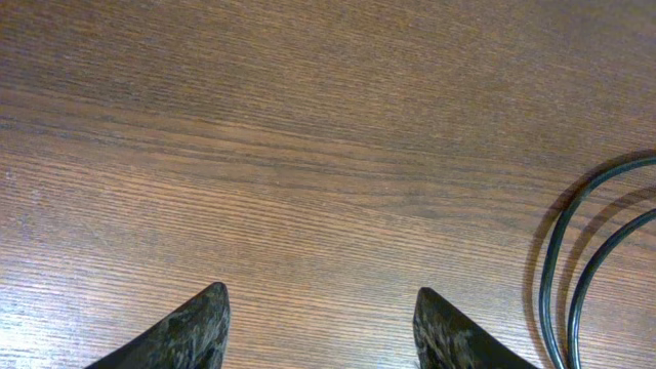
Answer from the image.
1. What's the z-distance of the spot at (627, 202) from the camera?
Around 21.7 cm
2. Tell me the distance from the camera to the spot at (333, 302).
Around 19.0 cm
3. What's the distance to the spot at (201, 304) from the camera position?
Around 7.7 cm
4. What's the depth to the spot at (605, 353)?
Around 21.6 cm
5. Which is farther from the spot the photo was taken from, the spot at (459, 343) or the spot at (126, 294)?
The spot at (126, 294)
6. If I'm looking through this camera, how far away is the spot at (206, 111)?
Around 17.9 cm
7. What is the true 3D distance from the spot at (201, 304) to the spot at (627, 202)?
Around 26.7 cm
8. How much is the distance from the spot at (459, 343) to the spot at (126, 294)?
Around 17.3 cm
